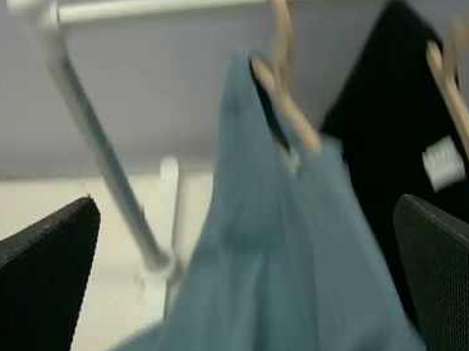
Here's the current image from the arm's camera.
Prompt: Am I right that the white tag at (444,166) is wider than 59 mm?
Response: No

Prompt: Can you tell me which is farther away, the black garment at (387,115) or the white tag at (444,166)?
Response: black garment

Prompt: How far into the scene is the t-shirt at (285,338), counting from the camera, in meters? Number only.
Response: 0.57

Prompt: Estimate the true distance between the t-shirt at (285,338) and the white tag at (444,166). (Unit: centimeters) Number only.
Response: 27

